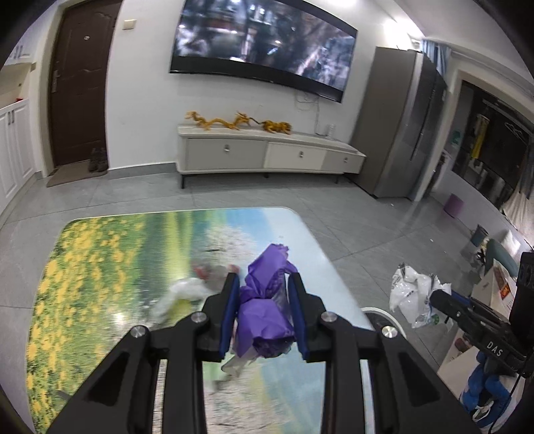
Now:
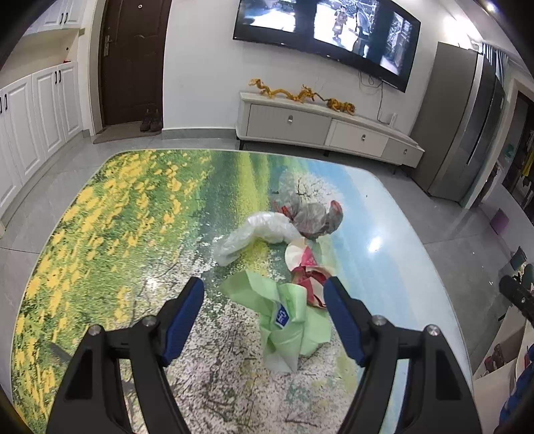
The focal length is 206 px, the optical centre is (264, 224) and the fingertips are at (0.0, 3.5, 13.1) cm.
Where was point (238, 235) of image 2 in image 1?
[165, 300]
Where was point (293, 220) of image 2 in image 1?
[206, 280]
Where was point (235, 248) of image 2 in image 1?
[165, 310]
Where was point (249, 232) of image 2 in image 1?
[172, 297]
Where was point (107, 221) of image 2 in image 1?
[74, 293]
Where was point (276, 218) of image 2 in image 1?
[190, 284]
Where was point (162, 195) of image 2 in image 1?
[110, 266]
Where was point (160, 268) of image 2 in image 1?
[119, 328]
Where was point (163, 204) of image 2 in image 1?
[112, 275]
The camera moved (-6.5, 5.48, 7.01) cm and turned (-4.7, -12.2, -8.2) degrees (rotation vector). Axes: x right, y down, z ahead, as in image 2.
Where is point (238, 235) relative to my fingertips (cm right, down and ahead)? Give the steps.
In image 1: (165, 300)
Lens distortion: too large to triangulate
Estimated depth ≈ 20.2 cm
Right of the camera = (x − centre x) × depth ÷ focal length = (238 − 264) × 20.2 ÷ 206 = -2.5 cm
Down from the camera = (y − centre y) × depth ÷ focal length = (235 − 224) × 20.2 ÷ 206 = 1.1 cm
Offset = (right, down, depth) − fingertips = (-2.5, 1.1, 20.2) − (0.0, 3.5, 13.1) = (-2.5, -2.4, 7.1) cm
If I closed now, would that point be between the fingertips? no
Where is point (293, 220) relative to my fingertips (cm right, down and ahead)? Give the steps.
In image 1: (206, 280)
Lens distortion: too large to triangulate
Estimated depth ≈ 23.7 cm
Right of the camera = (x − centre x) × depth ÷ focal length = (293 − 264) × 23.7 ÷ 206 = 3.3 cm
Down from the camera = (y − centre y) × depth ÷ focal length = (220 − 224) × 23.7 ÷ 206 = -0.5 cm
Offset = (right, down, depth) − fingertips = (3.3, -0.5, 23.7) − (0.0, 3.5, 13.1) = (3.3, -4.0, 10.6) cm
If I closed now, would that point be between the fingertips? no
